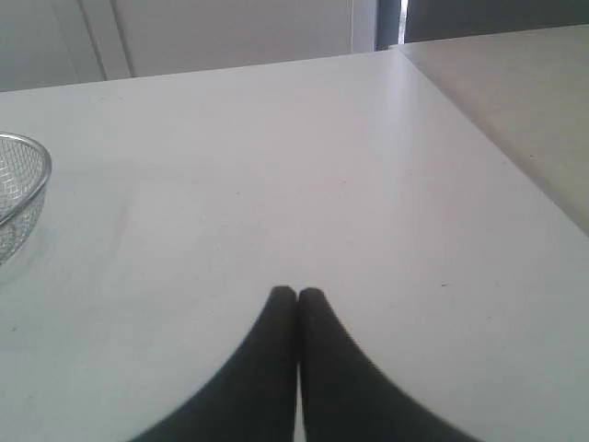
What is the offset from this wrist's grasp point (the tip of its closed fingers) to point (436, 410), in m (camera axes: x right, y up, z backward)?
(0.077, -0.081, -0.132)

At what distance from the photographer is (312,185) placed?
439 millimetres

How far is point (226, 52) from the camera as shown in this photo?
37.08 inches

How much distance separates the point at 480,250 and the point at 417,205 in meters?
0.071

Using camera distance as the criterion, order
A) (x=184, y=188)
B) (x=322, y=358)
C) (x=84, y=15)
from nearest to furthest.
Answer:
1. (x=322, y=358)
2. (x=184, y=188)
3. (x=84, y=15)

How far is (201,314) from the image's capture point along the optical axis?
1.035 feet

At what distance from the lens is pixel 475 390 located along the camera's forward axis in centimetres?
26.0

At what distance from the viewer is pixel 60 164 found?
0.496 metres

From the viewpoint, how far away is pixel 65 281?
0.349 meters

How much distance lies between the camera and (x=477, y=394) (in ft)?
0.847

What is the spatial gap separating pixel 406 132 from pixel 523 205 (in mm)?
162

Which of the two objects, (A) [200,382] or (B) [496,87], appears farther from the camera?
(B) [496,87]

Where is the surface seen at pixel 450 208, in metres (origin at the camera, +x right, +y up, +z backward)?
(0.137, -0.007, -0.399)

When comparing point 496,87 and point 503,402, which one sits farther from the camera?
point 496,87

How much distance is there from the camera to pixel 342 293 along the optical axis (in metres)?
0.325

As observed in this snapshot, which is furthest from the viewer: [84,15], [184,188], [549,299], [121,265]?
[84,15]

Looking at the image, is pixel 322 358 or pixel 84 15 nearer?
pixel 322 358

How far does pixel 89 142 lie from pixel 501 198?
448 millimetres

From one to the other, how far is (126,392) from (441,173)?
331 millimetres

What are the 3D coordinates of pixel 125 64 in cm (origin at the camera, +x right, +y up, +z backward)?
(-34.3, 27.7, -93.0)

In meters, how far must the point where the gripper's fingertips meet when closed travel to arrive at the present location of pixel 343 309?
0.200

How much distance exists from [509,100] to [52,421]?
0.570 metres

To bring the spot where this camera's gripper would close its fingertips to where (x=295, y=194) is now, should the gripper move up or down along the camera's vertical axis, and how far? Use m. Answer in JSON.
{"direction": "up", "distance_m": 0.039}

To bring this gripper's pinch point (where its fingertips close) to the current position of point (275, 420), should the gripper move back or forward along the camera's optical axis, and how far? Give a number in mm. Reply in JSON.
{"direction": "back", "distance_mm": 59}

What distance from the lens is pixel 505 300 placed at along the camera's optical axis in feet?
1.027

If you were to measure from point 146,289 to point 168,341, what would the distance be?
0.054 metres

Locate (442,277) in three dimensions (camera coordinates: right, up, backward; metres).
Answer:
(0.108, -0.056, -0.333)
